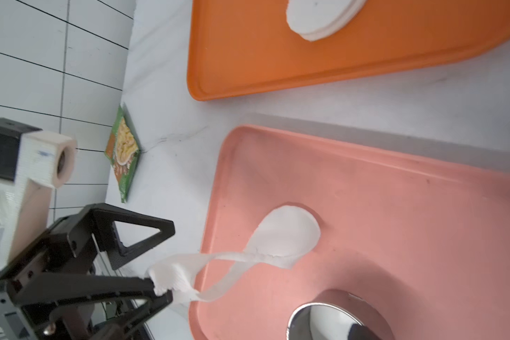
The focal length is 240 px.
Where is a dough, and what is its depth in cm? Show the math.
Position in the image: (318, 12)
Endpoints: (286, 17), (353, 17)
Span in the image = 353 - 286 = 67 px
Real span ≈ 5.7 cm
Distance from the camera = focal length × real span / span in the image = 240 × 5.7 / 67 = 20.4 cm
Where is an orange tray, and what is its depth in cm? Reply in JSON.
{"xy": [407, 31], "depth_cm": 16.3}
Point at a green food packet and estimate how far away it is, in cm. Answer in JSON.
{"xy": [122, 151], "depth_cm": 50.2}
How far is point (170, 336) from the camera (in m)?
0.390
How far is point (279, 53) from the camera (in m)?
0.237
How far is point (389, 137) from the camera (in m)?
0.172
